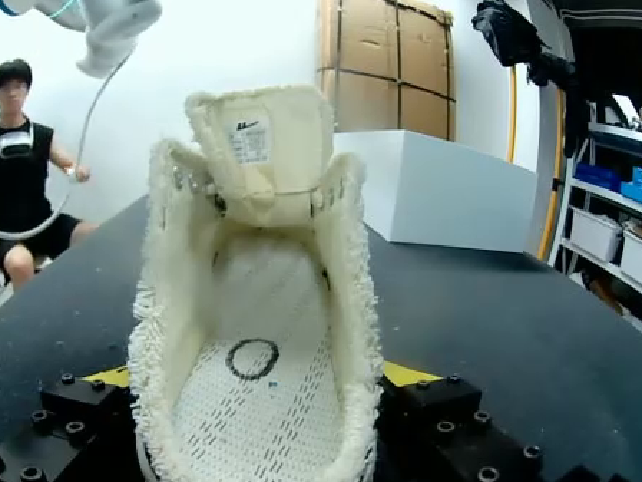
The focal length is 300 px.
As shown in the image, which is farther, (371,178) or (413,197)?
(371,178)

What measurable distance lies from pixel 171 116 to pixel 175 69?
0.849 ft

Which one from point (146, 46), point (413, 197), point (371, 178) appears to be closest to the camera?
point (413, 197)

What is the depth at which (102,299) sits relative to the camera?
0.167 meters

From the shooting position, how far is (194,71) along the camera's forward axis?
4.139 feet

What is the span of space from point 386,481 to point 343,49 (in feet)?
5.184

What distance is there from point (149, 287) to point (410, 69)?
5.529 ft

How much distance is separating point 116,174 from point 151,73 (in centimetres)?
56.7

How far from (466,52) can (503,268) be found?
1717mm

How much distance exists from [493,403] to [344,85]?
4.817 feet

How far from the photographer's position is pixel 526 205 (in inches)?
16.25

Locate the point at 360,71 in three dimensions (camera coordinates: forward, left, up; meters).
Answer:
(1.331, -0.223, 0.834)

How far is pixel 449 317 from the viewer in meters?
0.213

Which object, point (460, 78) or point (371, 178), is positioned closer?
point (371, 178)

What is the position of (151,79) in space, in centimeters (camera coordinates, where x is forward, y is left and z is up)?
(121.3, 82.0, 84.5)

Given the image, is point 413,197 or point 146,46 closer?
point 413,197

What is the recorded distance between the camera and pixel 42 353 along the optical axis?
10.2cm

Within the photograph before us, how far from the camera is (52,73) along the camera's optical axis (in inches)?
39.37

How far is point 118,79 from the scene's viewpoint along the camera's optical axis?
3.798ft

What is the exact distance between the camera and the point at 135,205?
44.2 centimetres

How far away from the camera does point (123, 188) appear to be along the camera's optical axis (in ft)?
4.403

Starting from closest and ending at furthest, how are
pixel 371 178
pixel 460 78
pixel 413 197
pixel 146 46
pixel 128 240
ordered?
pixel 128 240, pixel 413 197, pixel 371 178, pixel 146 46, pixel 460 78

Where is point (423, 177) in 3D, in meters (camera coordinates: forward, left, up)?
(0.364, -0.131, 0.080)
